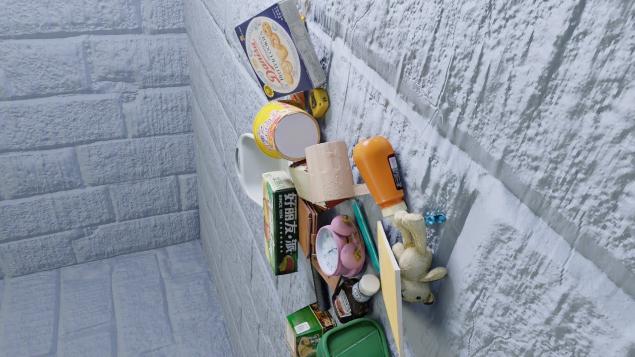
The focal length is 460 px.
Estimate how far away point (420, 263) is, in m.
0.653
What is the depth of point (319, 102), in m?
0.958
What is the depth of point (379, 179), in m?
0.707
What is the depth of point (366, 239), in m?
0.872
